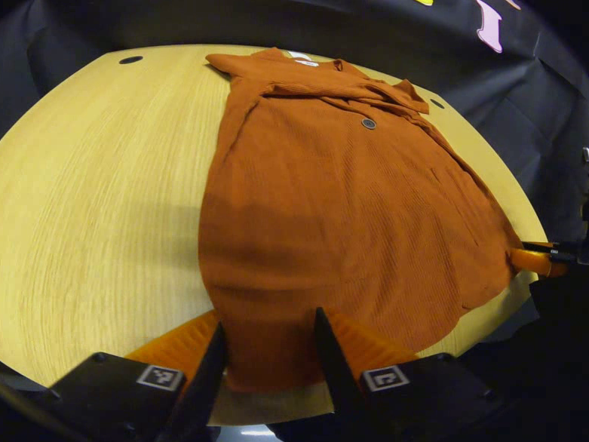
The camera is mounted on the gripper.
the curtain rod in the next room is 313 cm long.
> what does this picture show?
a wrist or gripper camera view of a rust-orange garment lying on a light wooden table, with black and orange gripper fingers in the foreground.
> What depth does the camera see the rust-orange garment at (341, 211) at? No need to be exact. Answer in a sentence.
The scene depth at the rust-orange garment at (341, 211) is 188 mm.
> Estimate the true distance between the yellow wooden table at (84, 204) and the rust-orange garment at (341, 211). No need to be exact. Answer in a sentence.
distance from the yellow wooden table at (84, 204) to the rust-orange garment at (341, 211) is roughly 209 mm
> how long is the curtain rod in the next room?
313 cm long
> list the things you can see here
a rust-orange garment, a light wooden table, black and orange gripper fingers with printed markers, and a dark backdrop with some colourful cutouts.
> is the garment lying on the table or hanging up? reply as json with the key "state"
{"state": "lying on the table"}
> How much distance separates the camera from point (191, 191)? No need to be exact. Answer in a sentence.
The scene depth at point (191, 191) is 172 mm.
